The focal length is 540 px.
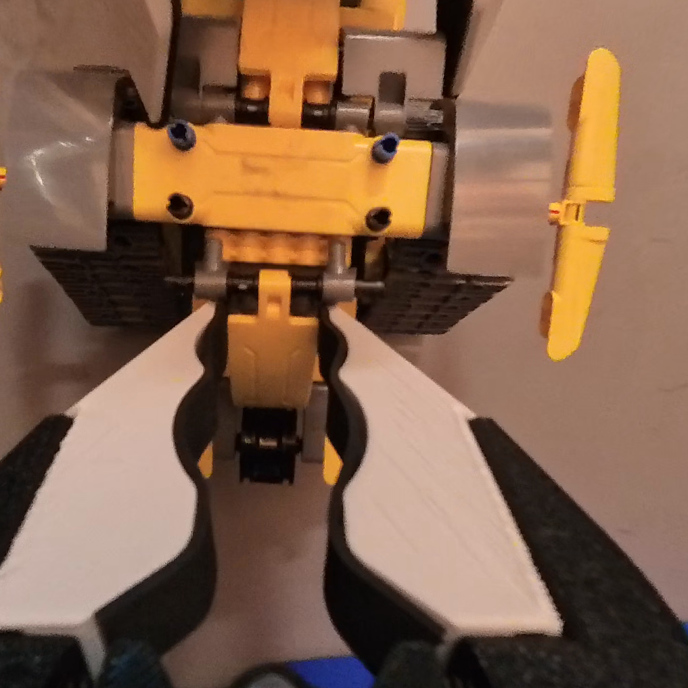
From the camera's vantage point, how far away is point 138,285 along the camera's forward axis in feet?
0.55

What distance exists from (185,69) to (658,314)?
0.844 ft

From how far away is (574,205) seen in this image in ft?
0.59

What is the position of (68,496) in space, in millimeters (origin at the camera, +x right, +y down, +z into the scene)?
(-40, 22, 74)

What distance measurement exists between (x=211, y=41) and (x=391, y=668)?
132mm

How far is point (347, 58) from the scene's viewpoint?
0.436 feet

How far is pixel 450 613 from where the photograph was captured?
0.214ft

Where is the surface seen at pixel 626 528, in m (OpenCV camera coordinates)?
(0.147, 0.099, 0.307)

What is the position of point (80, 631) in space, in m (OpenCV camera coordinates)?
(-0.030, 0.033, 0.058)

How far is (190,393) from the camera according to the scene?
0.318ft

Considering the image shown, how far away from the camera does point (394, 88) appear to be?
13.6 cm

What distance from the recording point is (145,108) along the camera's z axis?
0.13 meters

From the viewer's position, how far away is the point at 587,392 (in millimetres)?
292

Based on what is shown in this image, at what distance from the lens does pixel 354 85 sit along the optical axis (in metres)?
0.13
